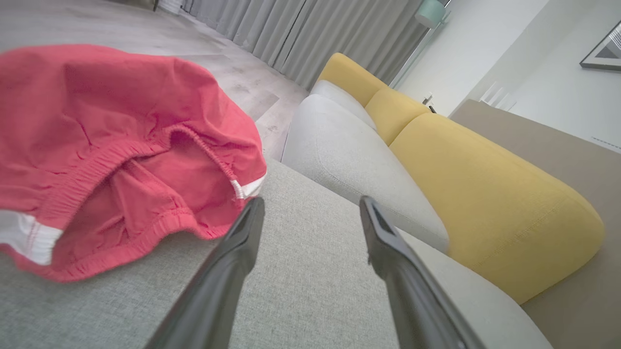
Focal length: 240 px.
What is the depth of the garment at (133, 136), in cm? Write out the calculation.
Real span ~ 14.7 cm
Edges: (133, 54), (133, 260)
Span in the image = 260 - 54 = 206 px
Depth = focal length * real span / span in the image = 240 * 14.7 / 206 = 17.1 cm
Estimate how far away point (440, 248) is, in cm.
79.3
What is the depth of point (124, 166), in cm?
17.0
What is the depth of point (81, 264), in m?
0.146
